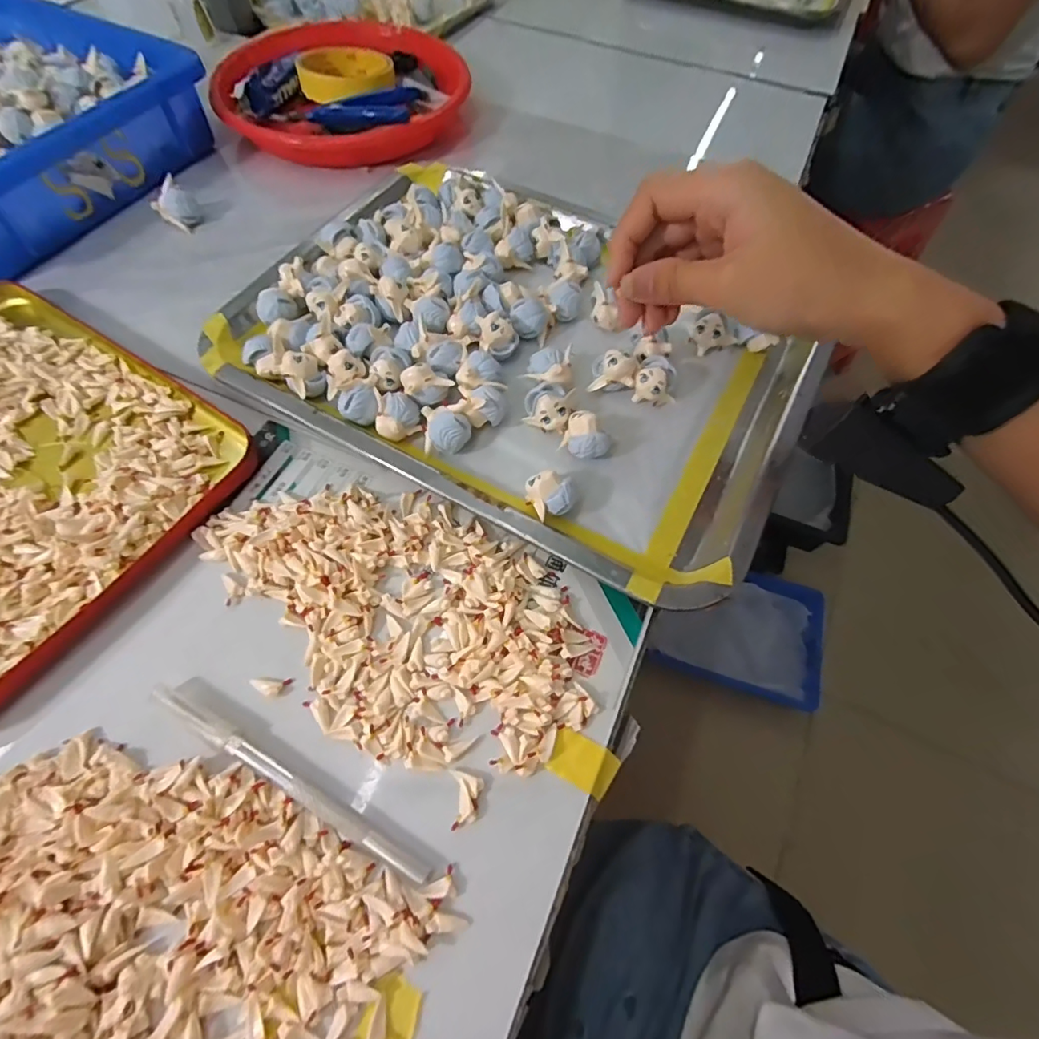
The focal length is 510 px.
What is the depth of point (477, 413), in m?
0.31
